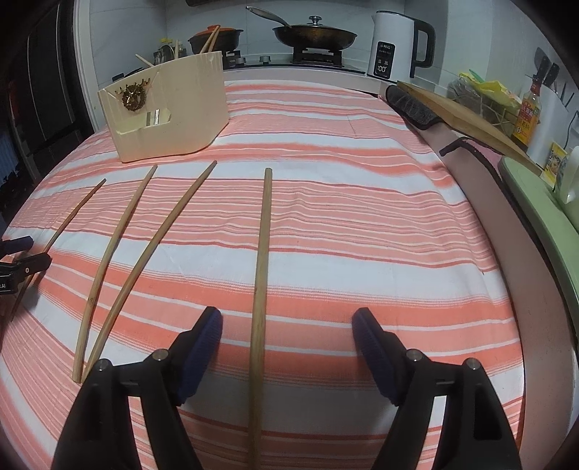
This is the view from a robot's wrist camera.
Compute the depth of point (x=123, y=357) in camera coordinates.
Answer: 95 millimetres.
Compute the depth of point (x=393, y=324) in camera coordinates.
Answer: 111 millimetres.
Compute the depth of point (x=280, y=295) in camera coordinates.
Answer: 125 millimetres.
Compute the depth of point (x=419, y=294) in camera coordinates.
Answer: 121 millimetres.
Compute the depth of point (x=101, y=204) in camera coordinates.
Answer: 187 millimetres.
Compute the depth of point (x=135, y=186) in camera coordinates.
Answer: 199 millimetres.
